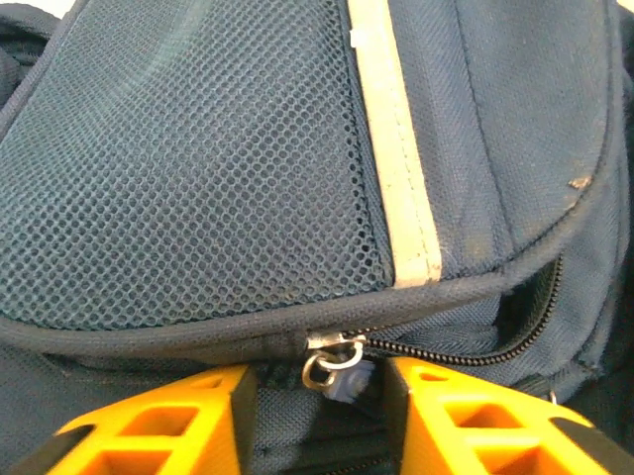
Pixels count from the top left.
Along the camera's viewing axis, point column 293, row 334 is 2.9 inches out.
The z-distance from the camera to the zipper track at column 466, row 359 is 3.7 inches.
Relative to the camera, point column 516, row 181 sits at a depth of 3.3 inches.
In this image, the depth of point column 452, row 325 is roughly 3.7 inches.
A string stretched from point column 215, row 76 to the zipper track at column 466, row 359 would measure 3.5 inches.
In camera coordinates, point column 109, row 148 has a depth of 3.1 inches.
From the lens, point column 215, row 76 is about 3.3 inches away.
